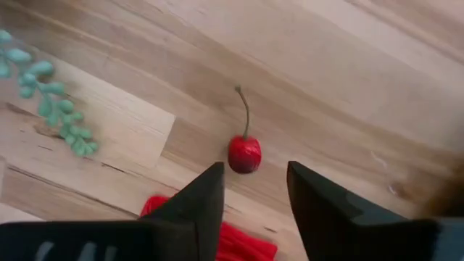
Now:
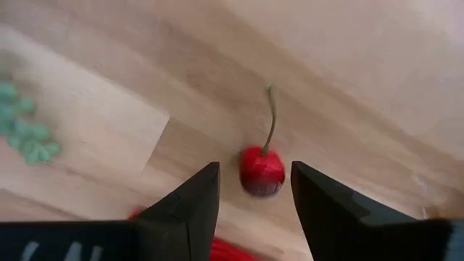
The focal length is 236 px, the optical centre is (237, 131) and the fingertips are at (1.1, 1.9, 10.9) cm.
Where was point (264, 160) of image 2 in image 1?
[245, 144]
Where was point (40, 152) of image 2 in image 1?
[85, 148]
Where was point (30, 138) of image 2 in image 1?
[78, 138]
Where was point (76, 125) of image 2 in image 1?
[110, 128]
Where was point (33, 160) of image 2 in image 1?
[80, 153]
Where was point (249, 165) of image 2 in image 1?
[234, 149]
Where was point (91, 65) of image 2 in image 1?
[121, 84]
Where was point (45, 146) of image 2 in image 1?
[88, 144]
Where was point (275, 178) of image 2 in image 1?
[255, 158]
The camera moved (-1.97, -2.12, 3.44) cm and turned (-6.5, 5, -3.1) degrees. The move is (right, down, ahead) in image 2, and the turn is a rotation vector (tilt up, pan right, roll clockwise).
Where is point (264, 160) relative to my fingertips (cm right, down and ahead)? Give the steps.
Same point in image 1: (245, 144)
Lens distortion: small
Without the rotation = (245, 144) rotated by (6.5, -5, 3.1) degrees = (224, 117)
Disparity in y = 117 - 160 = -43 px
Pixels from centre = 117 - 131 = -14 px
Depth = (focal length × move down - pixels from centre × move ahead) / disparity = (236 × (-2.12) - (-14) × 3.44) / (-43) = (-500.32 - (-48.16)) / (-43) = -452.16 / (-43) = 10.5 cm
Right of the camera = (x - centre x) × depth / focal length = (264 - 237) × 10.5 / 236 = 1.2 cm
Down from the camera = (y - centre y) × depth / focal length = (160 - 131) × 10.5 / 236 = 1.3 cm
Offset = (right, down, depth) - fingertips = (1.2, 1.3, 10.5) - (1.1, 1.9, 10.9) = (0.1, -0.6, -0.4) cm
Between the fingers? yes
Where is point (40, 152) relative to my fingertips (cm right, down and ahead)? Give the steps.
Same point in image 1: (85, 148)
Lens distortion: small
Without the rotation = (85, 148) rotated by (6.5, -5, 3.1) degrees = (54, 112)
Disparity in y = 112 - 152 = -40 px
Pixels from centre = 112 - 131 = -19 px
Depth = (focal length × move down - pixels from centre × move ahead) / disparity = (236 × (-2.12) - (-19) × 3.44) / (-40) = (-500.32 - (-65.36)) / (-40) = -434.96 / (-40) = 10.9 cm
Right of the camera = (x - centre x) × depth / focal length = (40 - 237) × 10.9 / 236 = -9.1 cm
Down from the camera = (y - centre y) × depth / focal length = (152 - 131) × 10.9 / 236 = 1.0 cm
Offset = (right, down, depth) - fingertips = (-9.1, 1.0, 10.9) - (1.1, 1.9, 10.9) = (-10.2, -0.9, 0.0) cm
Between the fingers? no
